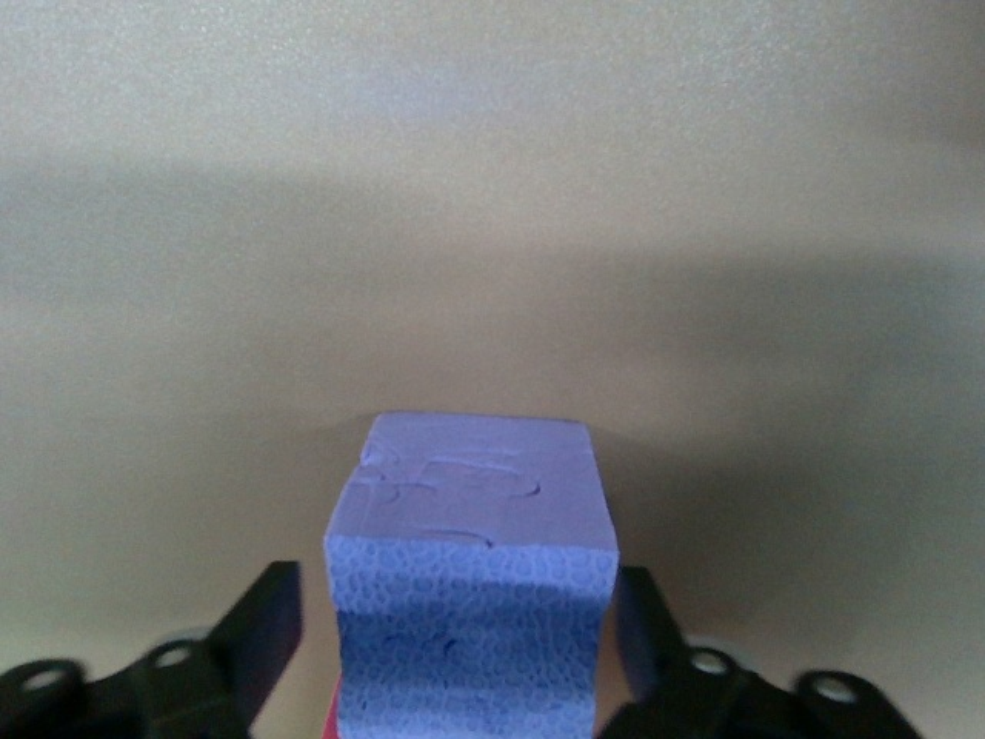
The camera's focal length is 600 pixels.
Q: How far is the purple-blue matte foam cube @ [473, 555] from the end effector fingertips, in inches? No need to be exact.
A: 2 inches, roughly.
